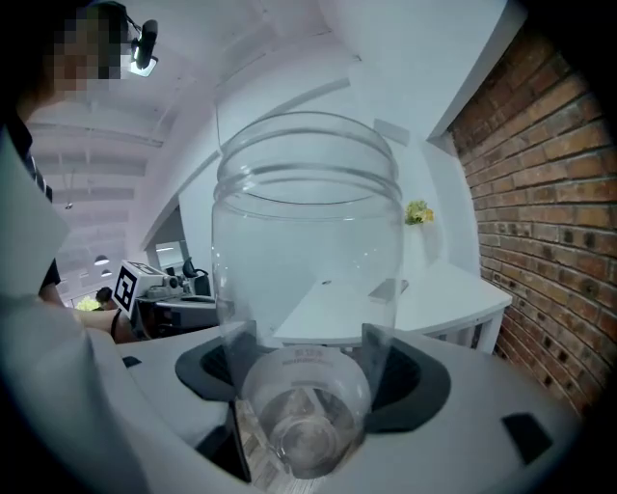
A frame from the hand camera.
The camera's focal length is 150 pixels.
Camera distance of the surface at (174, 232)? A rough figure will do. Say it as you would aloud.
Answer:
Two hundred thirteen centimetres.
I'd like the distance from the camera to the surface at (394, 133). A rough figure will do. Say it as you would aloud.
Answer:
Sixty-five centimetres.
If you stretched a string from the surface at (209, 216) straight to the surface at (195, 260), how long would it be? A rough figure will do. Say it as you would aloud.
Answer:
Sixty-eight centimetres.
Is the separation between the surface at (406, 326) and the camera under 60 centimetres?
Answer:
Yes.
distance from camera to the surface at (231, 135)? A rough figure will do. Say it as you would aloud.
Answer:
One hundred four centimetres.
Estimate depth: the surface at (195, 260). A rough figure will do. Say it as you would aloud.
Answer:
One hundred fifty-eight centimetres.
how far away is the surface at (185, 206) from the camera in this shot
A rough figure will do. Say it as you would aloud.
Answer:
One hundred fifty-one centimetres.
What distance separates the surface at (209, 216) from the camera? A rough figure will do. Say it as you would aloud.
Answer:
One hundred thirty-five centimetres.
